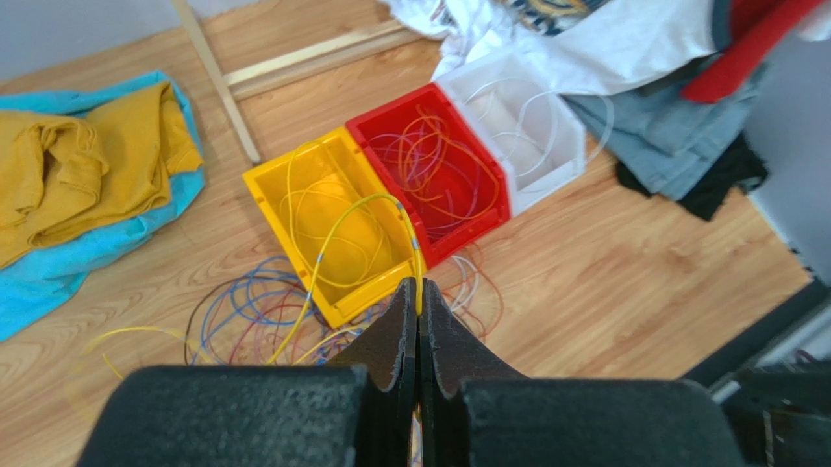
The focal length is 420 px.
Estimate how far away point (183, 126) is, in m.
0.462
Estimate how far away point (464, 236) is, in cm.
47.7
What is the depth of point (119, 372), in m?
0.431
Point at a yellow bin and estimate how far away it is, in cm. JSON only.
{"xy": [288, 248], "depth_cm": 40.9}
